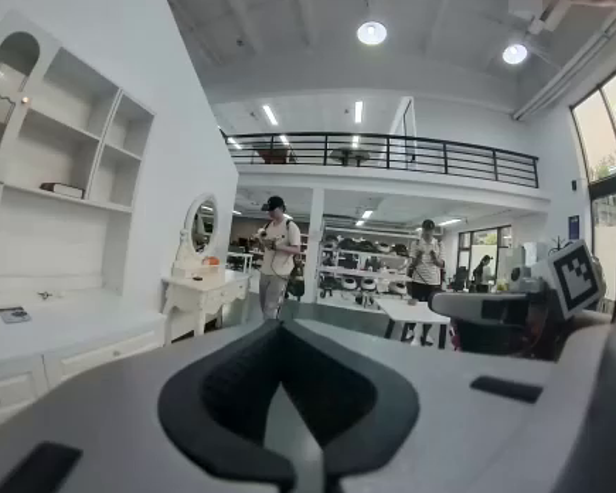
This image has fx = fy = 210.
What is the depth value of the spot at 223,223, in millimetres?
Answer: About 2478 millimetres.
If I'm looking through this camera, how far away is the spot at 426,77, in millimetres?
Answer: About 3925 millimetres.
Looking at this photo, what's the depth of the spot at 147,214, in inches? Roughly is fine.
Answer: About 52 inches.
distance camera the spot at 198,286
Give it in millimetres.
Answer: About 1582 millimetres.
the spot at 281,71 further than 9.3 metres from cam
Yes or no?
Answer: No.
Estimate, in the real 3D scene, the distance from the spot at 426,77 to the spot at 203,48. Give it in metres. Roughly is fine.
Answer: About 5.63 metres.
